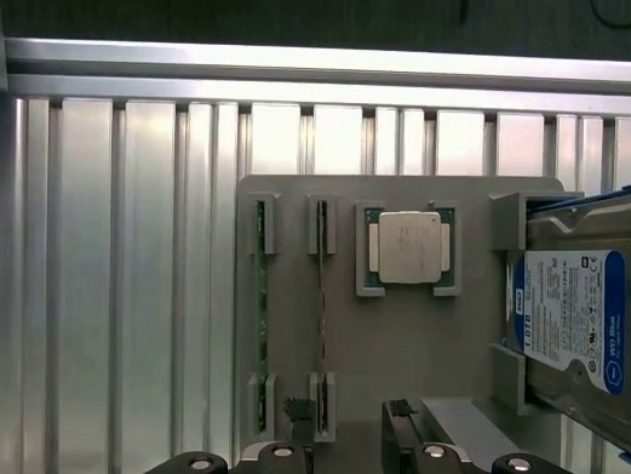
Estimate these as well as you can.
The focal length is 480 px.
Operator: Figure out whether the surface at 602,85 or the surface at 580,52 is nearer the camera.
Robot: surface at 602,85
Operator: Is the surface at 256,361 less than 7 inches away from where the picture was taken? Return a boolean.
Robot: False
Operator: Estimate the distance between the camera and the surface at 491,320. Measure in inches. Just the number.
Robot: 11.8
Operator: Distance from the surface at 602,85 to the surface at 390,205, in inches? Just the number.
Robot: 6.6
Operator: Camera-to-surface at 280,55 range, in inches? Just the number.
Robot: 12.3
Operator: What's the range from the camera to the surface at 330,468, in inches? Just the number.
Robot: 11.5
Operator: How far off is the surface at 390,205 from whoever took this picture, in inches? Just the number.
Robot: 11.8
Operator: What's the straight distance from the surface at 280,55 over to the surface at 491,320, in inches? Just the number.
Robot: 8.5
